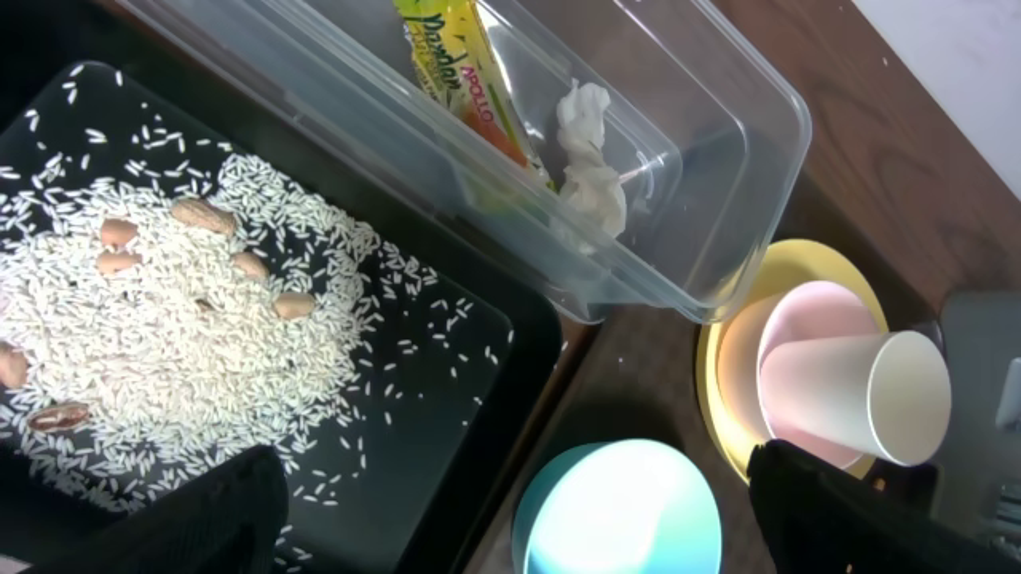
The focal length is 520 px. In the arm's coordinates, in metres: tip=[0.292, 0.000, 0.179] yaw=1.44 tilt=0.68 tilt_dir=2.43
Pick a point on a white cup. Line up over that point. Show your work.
White cup: at (876, 401)
Where the gripper would land: (365, 385)
Error right in the image ≈ 0.257 m
Error up in the image ≈ -0.010 m
Image right, in the arm's axes = (cos(yaw), sin(yaw)) = (cos(1.44), sin(1.44)) = (0.130, 0.991)
Image up, in the arm's axes = (-sin(yaw), cos(yaw)) = (-0.991, 0.130)
Move = error right × image right + error up × image up = 0.257 × (0.130, 0.991) + (-0.010) × (-0.991, 0.130) = (0.043, 0.253) m
New position = tip + move = (0.292, 0.000) + (0.043, 0.253) = (0.335, 0.253) m
Distance to move = √(0.043² + 0.253²) = 0.257 m
Lined up before moving (within 0.02 m)? 0.257 ≥ 0.02, so no
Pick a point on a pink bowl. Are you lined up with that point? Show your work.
Pink bowl: at (806, 326)
Where the gripper would land: (365, 385)
Error right in the image ≈ 0.287 m
Error up in the image ≈ 0.034 m
Image right, in the arm's axes = (cos(yaw), sin(yaw)) = (cos(1.44), sin(1.44)) = (0.130, 0.991)
Image up, in the arm's axes = (-sin(yaw), cos(yaw)) = (-0.991, 0.130)
Move = error right × image right + error up × image up = 0.287 × (0.130, 0.991) + 0.034 × (-0.991, 0.130) = (0.004, 0.289) m
New position = tip + move = (0.292, 0.000) + (0.004, 0.289) = (0.296, 0.289) m
Distance to move = √(0.004² + 0.289²) = 0.289 m
Lined up (within 0.02 m)? 0.289 ≥ 0.02, so no
